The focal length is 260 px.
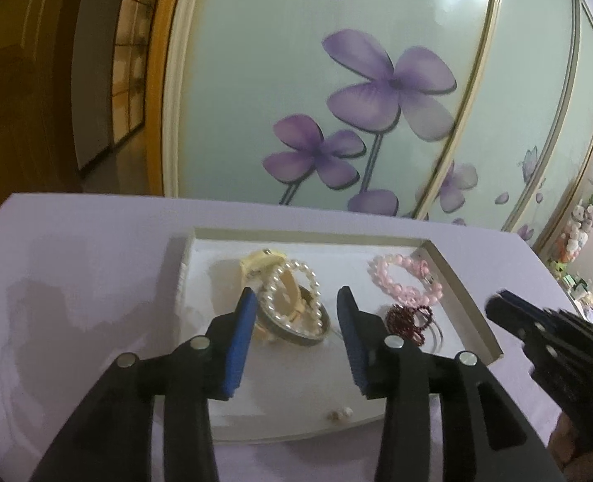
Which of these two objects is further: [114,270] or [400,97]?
[400,97]

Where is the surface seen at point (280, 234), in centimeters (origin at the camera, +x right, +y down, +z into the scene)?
(-1.6, -0.6, 26.2)

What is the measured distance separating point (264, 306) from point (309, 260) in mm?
99

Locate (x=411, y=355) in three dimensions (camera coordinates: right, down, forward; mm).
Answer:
(37, 38, 71)

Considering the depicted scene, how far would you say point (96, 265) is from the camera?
0.198m

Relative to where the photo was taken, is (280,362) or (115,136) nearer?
(280,362)

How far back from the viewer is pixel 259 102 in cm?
53.4

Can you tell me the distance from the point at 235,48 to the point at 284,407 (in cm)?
62.4

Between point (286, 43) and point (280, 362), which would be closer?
point (280, 362)

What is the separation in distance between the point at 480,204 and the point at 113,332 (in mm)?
1298

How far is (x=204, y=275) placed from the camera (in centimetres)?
22.5

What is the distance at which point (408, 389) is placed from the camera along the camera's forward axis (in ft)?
0.188

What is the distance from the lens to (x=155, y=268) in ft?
0.715

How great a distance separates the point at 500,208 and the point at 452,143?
0.659 m

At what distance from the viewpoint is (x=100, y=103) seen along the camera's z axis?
4.675 ft

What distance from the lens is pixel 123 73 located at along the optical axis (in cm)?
166.6

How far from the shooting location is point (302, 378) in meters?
0.173
